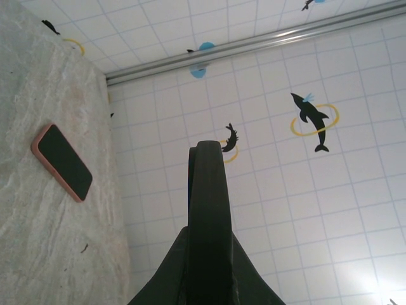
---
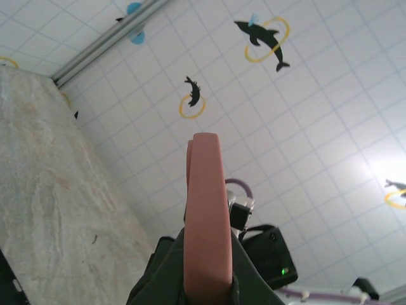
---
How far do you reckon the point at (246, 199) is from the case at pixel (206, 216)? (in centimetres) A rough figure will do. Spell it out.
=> Nineteen centimetres.
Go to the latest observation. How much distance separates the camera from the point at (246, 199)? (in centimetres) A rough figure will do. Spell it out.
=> Twenty-four centimetres.
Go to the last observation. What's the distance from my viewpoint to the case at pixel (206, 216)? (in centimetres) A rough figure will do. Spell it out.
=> Six centimetres.
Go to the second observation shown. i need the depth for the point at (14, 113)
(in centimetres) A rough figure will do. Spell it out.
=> Fifty-one centimetres.
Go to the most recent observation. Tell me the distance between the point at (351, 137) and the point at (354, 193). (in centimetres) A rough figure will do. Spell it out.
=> Sixteen centimetres.
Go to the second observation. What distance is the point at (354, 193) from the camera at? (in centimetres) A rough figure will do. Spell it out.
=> Sixty-eight centimetres.
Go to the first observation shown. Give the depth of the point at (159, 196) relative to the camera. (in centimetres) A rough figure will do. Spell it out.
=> Seventy-three centimetres.
